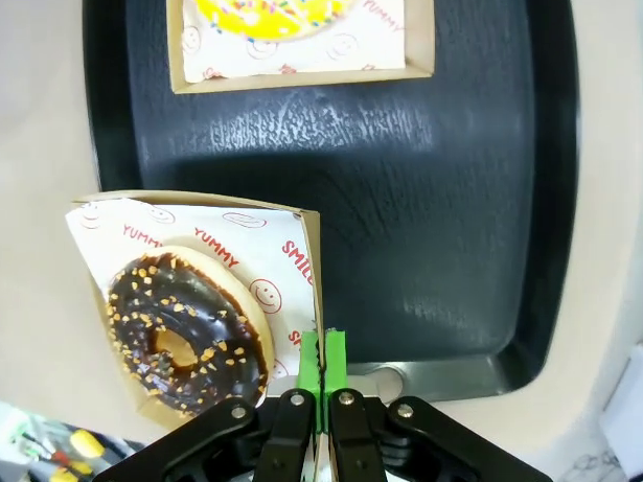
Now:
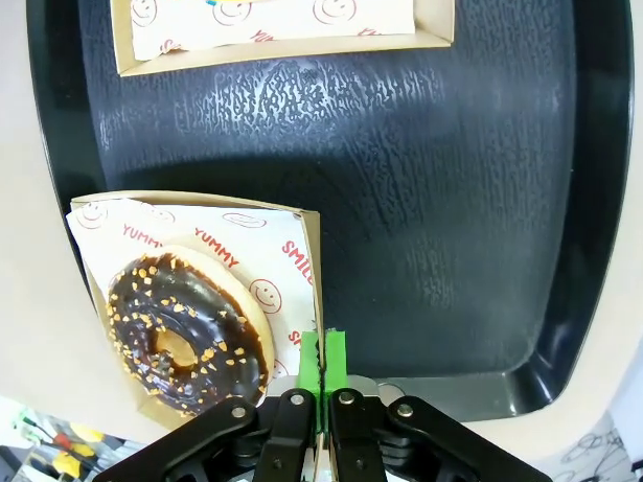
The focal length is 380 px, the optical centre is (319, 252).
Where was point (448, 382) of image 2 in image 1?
[439, 366]
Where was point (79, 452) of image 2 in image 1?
[78, 469]
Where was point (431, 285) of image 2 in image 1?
[421, 279]
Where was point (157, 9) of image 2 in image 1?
[201, 42]
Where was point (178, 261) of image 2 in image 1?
moved
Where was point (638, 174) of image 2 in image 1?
[595, 176]
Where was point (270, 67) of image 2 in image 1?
[291, 94]
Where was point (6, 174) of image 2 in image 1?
[43, 178]
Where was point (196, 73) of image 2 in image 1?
[231, 96]
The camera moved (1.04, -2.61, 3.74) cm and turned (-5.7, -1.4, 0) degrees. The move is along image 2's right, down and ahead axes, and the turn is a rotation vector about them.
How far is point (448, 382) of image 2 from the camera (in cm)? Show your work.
Same point in image 1: (439, 366)
Lens distortion: too large to triangulate
Depth by eye ≈ 22.2 cm
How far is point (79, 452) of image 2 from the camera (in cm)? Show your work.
Same point in image 1: (78, 469)
Lens distortion: too large to triangulate
Depth by eye ≈ 62.0 cm
